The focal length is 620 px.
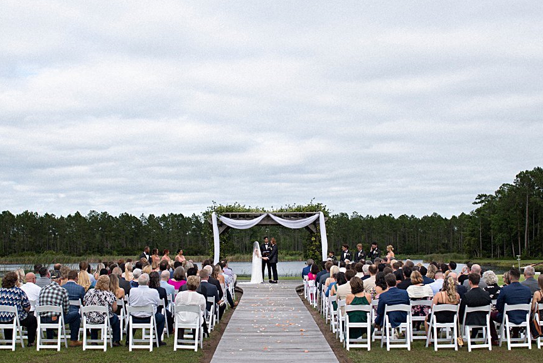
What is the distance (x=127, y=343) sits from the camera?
10.5 meters

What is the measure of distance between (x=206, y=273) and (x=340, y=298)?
8.61ft

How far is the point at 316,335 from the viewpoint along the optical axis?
11.1 m

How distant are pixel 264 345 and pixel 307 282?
7115 millimetres

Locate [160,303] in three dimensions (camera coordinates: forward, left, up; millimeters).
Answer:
(10142, 1800, -1985)

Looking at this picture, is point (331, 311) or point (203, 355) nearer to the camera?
point (203, 355)

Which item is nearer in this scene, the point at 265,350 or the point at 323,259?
the point at 265,350

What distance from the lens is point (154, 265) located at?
14.9 m

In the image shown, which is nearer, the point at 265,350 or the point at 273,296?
the point at 265,350

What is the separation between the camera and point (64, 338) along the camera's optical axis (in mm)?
9776

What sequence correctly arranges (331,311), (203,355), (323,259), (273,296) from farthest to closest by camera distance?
(323,259)
(273,296)
(331,311)
(203,355)

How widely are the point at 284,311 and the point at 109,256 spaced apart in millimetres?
48180

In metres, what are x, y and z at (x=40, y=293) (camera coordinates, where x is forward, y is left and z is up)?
(9.93, 3.66, -1.77)

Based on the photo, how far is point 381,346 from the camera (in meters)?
9.85

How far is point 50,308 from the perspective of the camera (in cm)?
961

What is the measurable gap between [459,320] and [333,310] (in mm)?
2384

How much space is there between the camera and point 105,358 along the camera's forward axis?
9.03 meters

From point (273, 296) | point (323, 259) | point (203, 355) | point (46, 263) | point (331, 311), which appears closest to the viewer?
point (203, 355)

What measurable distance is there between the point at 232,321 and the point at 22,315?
4.62 meters

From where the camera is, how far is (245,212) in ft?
79.2

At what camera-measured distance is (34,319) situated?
1025 centimetres

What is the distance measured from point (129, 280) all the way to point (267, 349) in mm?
4179

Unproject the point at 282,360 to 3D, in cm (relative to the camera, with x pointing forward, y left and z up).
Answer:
(876, -16, -251)
